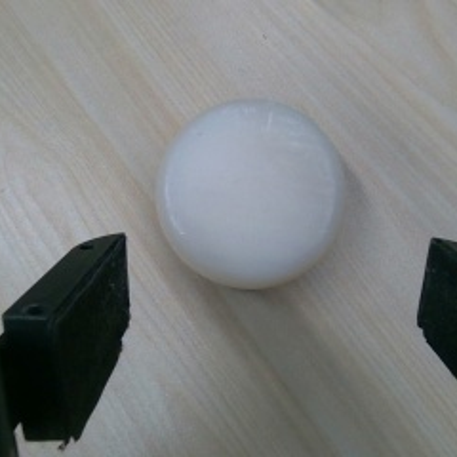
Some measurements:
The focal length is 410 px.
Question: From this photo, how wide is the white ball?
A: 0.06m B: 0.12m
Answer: A: 0.06m

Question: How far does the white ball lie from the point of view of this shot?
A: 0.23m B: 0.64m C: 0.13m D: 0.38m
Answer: C: 0.13m

